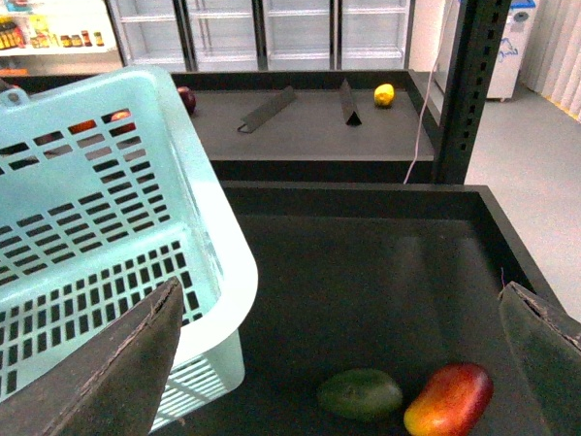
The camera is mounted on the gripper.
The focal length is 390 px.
If the orange-red fruit at (x=457, y=394) rolls and bumps the green fruit at (x=364, y=394), does the green fruit at (x=364, y=394) get pushed right or left as the camera sees it? Answer: left
Pulling the mint slotted plastic basket at (x=116, y=208) to centre it in the picture: is the trailing edge its right or left side? Answer: left
If the frame were rotated by one half-turn, where would the orange-red fruit at (x=457, y=394) sit relative to the green fruit at (x=364, y=394), right or left? Answer: left
